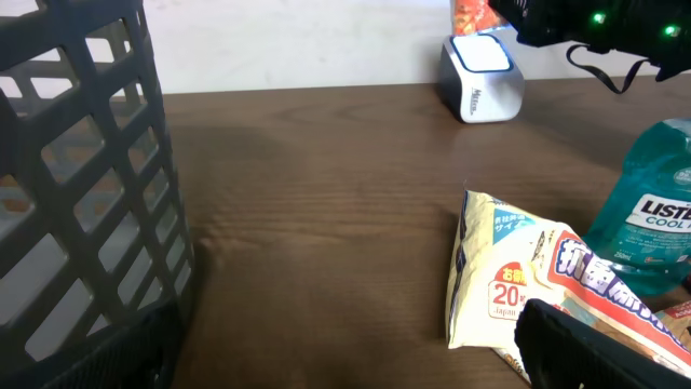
To land the fingertips on the packet seen at [472, 16], translate the gripper 5.7 in to the right, 3.1 in up and 15.0 in forward.
To land the fingertips on the scanner seen at [483, 78], translate the gripper 6.7 in to the right, 0.4 in up and 15.4 in forward.
